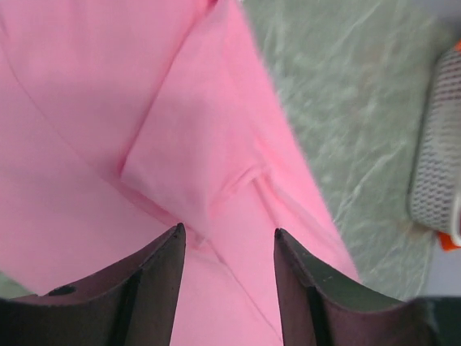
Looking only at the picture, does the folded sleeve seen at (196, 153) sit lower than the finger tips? no
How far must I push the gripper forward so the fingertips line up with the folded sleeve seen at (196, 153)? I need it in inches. 4.6
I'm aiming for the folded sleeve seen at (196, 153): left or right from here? left
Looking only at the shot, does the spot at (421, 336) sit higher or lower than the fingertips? lower
